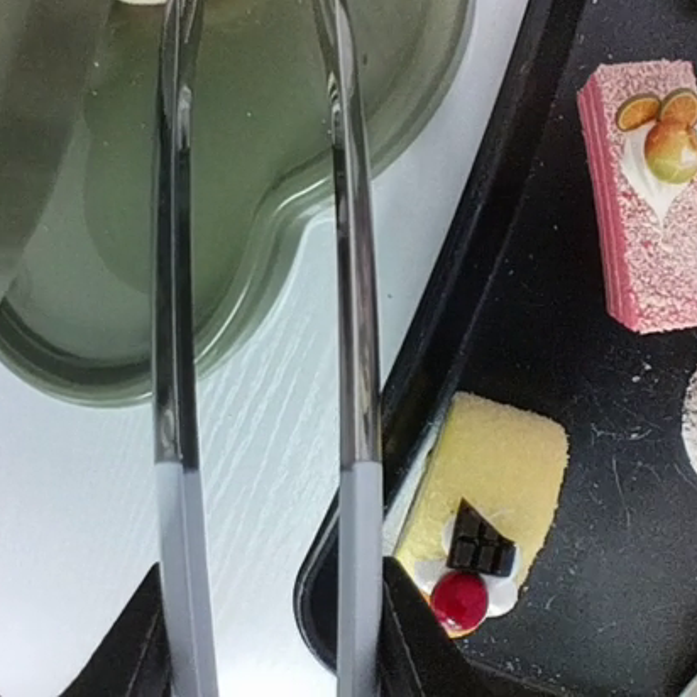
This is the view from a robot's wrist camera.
Prompt: Suppose the lens faces south horizontally: is the black tray at [655, 574] more to the east or west of the image centre?
Response: West

Prompt: Which side of the gripper, right or left, faces toward the pink cake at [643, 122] in the camera image?
Response: Right

Prompt: To move the black tray at [655, 574] farther from the middle of the picture, which way would it have to go, left or right?
Response: Right

